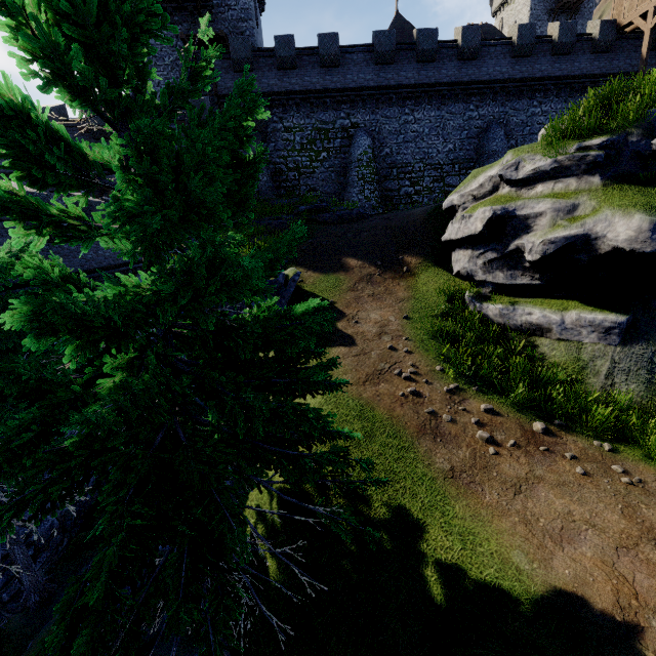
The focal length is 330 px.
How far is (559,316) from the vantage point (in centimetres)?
1006

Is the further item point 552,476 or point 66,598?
point 552,476

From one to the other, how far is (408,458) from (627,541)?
396cm

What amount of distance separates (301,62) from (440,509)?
2785 cm

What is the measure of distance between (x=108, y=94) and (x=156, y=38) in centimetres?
83

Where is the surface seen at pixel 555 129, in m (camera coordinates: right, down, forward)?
(7.04, -6.15, 10.16)

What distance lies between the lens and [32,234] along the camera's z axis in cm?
361

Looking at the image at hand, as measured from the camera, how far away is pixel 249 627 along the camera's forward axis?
6.49 meters

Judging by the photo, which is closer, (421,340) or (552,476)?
(552,476)

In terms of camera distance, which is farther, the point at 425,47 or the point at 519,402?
the point at 425,47

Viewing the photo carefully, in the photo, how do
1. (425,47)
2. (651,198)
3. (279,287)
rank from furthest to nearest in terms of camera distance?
(425,47)
(279,287)
(651,198)

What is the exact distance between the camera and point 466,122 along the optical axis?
2520cm

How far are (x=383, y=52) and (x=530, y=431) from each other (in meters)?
26.0

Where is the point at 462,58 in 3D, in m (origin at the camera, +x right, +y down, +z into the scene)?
(9.59, -19.15, 23.34)

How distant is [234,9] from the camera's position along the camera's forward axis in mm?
23609

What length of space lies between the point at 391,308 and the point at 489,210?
497 centimetres

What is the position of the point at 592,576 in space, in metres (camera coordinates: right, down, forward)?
(4.25, 3.99, 5.27)

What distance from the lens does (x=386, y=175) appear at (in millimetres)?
25859

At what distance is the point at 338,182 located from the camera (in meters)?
25.8

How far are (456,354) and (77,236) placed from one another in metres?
10.5

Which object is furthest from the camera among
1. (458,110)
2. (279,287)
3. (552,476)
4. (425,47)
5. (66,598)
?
(458,110)

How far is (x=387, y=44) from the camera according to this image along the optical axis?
2253 centimetres

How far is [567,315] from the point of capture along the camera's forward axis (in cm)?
995
